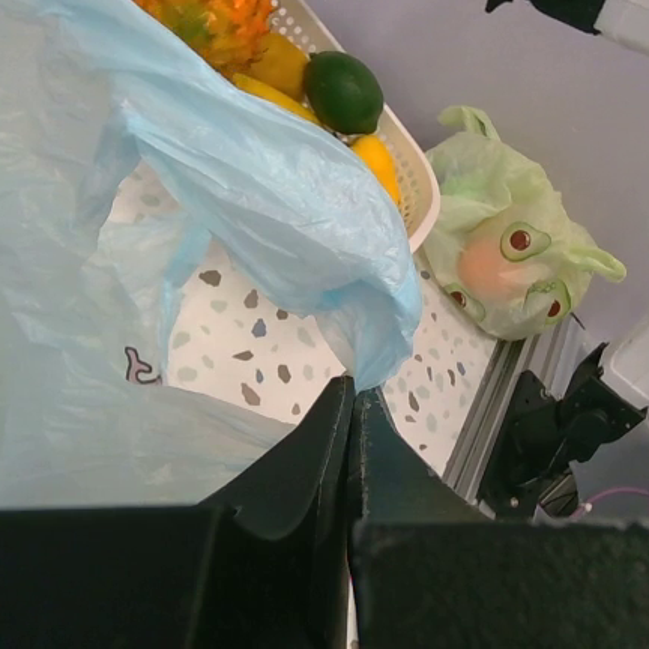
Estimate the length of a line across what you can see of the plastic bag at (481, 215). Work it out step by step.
Actual size ≈ 25.7 cm
Edge pixels: (428, 152), (564, 314)
Size in pixels = √((564 − 428)² + (314 − 152)²) = 212 px
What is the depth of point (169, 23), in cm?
42.0
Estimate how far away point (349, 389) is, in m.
0.13
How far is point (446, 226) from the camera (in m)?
0.66
